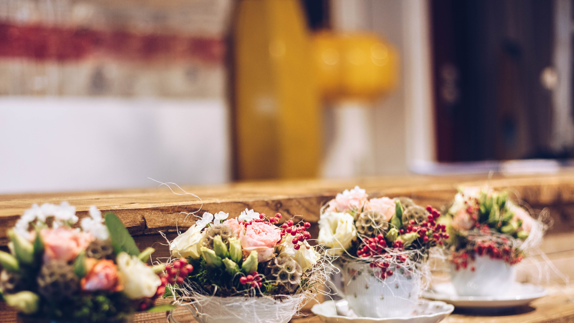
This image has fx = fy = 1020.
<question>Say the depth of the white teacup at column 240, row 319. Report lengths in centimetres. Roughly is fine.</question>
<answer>91cm</answer>
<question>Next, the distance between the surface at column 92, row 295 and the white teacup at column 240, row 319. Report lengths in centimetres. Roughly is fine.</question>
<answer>16cm</answer>
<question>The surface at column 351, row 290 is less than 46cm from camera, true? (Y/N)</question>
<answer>N</answer>
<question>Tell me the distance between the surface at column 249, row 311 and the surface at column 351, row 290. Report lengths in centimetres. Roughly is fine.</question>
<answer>18cm</answer>
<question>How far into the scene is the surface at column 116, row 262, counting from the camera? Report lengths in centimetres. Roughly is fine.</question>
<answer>82cm</answer>
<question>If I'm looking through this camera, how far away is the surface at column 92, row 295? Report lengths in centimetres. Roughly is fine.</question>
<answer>80cm</answer>
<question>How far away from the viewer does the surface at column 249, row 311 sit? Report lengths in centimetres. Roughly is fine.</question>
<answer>90cm</answer>
